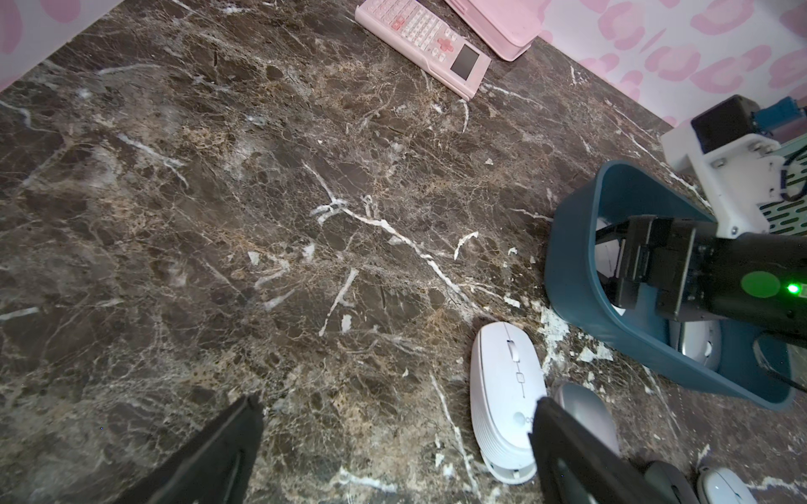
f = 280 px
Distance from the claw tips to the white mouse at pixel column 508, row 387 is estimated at 15.0 centimetres.
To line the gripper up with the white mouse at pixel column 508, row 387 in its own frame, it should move 8.6 centimetres right and 9.2 centimetres down.
